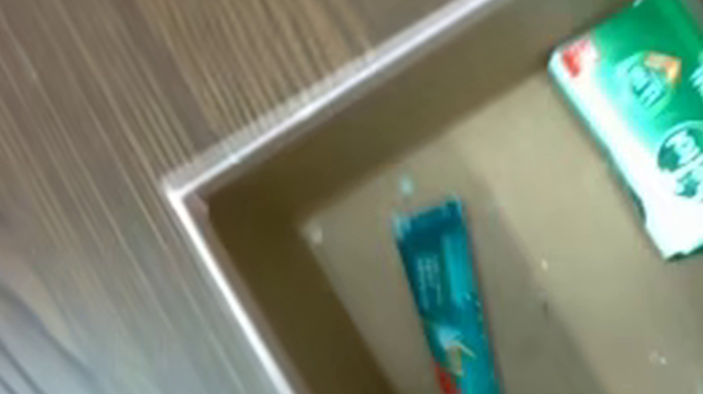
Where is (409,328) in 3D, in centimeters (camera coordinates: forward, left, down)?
(34.3, -2.3, 5.2)

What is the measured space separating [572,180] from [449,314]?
0.071m

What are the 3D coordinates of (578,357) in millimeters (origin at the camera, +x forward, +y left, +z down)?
(323, -87, 61)

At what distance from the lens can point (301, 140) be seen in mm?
270

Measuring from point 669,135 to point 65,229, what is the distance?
243mm

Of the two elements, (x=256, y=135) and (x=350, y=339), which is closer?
(x=256, y=135)

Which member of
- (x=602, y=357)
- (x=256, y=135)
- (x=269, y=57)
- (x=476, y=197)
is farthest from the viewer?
(x=269, y=57)

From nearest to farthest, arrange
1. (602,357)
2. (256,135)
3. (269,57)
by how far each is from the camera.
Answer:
(256,135) → (602,357) → (269,57)

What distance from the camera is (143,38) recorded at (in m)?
0.385

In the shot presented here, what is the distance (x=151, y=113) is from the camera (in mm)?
381

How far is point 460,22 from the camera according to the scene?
0.819 ft

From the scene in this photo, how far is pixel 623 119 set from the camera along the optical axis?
30.2 centimetres

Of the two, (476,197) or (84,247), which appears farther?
(84,247)

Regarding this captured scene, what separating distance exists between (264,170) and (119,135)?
128 mm

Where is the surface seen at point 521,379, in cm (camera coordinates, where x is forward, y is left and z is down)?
(32.7, -6.6, 7.0)

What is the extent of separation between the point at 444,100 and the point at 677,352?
0.129 metres

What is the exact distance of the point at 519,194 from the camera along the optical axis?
33.7 centimetres

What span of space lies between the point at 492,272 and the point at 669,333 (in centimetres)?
7.3

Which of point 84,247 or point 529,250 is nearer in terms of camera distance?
point 529,250

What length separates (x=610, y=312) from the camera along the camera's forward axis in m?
0.321

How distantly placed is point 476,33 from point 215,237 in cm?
9.6

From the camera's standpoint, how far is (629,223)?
1.062 feet

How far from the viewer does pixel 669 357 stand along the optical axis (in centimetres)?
31.3
